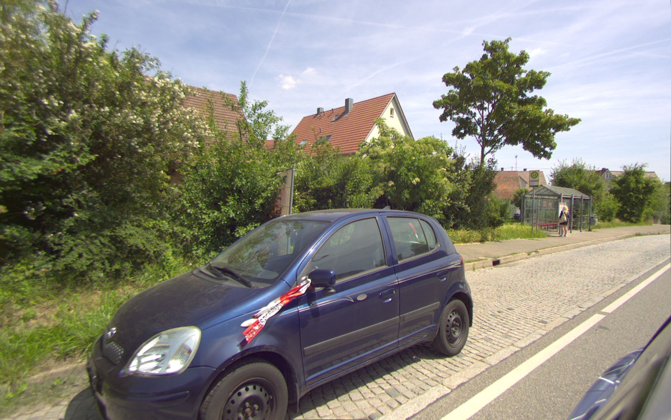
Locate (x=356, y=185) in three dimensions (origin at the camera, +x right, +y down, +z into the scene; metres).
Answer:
(0.71, -0.55, 9.83)

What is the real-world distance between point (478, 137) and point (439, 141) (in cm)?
386

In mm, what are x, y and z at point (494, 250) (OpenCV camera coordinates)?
(5268, 1387, 11167)

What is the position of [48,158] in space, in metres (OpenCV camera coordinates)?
(-3.29, -0.53, 4.05)

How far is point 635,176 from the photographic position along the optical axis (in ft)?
111

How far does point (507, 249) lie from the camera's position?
39.0ft

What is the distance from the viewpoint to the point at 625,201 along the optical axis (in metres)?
34.4

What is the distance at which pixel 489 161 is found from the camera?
45.6 ft

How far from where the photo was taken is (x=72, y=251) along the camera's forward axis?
422 centimetres

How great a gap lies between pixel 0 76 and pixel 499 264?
35.2 ft

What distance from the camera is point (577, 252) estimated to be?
12.6m

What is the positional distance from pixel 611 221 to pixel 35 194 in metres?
35.7

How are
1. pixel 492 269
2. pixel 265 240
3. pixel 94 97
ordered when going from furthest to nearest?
pixel 492 269 → pixel 94 97 → pixel 265 240

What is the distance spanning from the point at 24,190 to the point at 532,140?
1608cm

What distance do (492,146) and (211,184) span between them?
12531mm

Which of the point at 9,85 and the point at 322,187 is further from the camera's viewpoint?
the point at 322,187

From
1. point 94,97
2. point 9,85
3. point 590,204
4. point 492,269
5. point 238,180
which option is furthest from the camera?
point 590,204

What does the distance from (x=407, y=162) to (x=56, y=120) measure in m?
8.43

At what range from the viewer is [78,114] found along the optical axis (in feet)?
15.6

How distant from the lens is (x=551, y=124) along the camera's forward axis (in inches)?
519

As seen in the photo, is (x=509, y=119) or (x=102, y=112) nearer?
(x=102, y=112)

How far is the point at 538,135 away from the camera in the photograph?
1433 centimetres

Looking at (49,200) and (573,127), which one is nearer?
(49,200)
